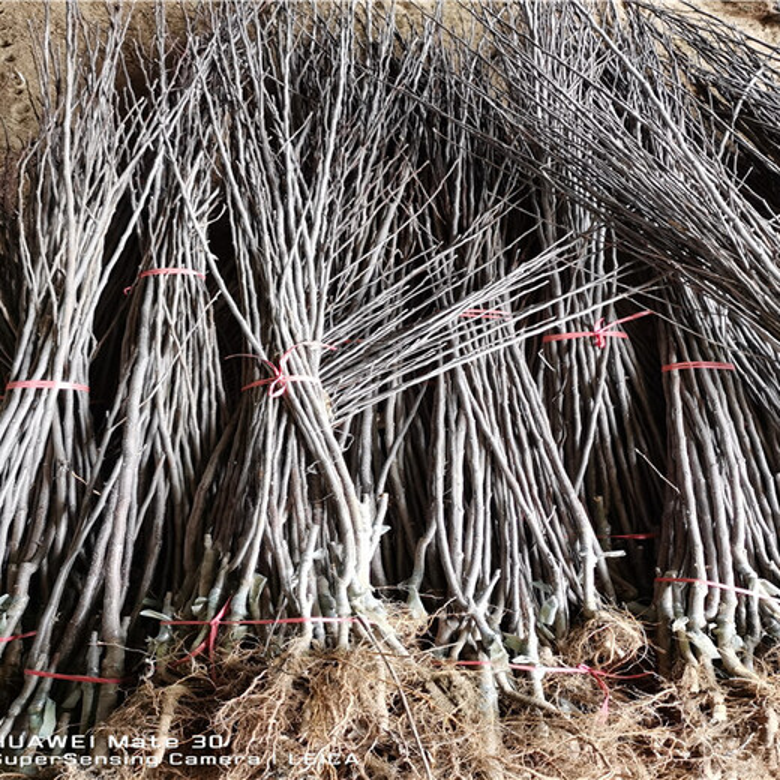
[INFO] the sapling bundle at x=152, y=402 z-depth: 6 feet
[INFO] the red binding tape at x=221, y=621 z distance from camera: 5 feet
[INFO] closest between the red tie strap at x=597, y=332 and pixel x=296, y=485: pixel x=296, y=485
